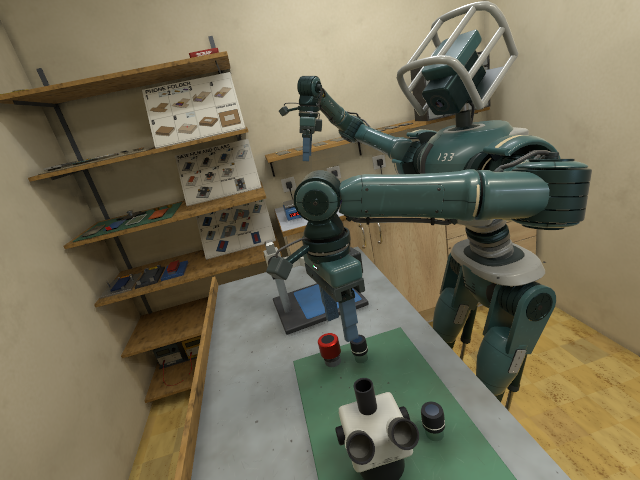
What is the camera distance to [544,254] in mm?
2133

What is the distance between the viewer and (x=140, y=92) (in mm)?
1850

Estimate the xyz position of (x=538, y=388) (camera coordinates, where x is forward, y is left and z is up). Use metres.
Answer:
(1.654, -1.050, -0.714)

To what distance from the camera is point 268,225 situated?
2073 millimetres

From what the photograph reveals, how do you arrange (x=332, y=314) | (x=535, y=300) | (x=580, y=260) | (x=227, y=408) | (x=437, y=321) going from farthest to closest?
(x=580, y=260) → (x=437, y=321) → (x=535, y=300) → (x=227, y=408) → (x=332, y=314)

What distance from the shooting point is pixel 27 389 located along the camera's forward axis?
1216 mm

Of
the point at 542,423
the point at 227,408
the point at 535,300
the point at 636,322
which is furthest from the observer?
the point at 636,322

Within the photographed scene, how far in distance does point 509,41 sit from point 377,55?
1.413m

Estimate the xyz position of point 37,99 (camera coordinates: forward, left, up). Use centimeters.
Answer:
(155.9, 127.9, 63.6)

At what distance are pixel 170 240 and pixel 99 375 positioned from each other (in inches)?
32.25

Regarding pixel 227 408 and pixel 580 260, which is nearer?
pixel 227 408

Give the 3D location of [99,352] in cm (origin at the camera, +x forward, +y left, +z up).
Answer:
(170.0, 108.9, -55.6)

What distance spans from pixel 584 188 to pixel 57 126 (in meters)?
2.276

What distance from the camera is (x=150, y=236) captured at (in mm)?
2103

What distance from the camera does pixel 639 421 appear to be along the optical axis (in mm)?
1419

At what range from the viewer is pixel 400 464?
526 millimetres

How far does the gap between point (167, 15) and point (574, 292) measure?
2.689 metres

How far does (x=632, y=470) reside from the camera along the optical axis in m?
1.265

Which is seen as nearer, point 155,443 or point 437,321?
point 437,321

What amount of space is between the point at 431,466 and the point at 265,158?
6.056 feet

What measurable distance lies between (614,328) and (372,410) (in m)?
1.945

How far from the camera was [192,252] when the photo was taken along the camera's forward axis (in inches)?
85.87

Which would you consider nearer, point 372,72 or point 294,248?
point 294,248
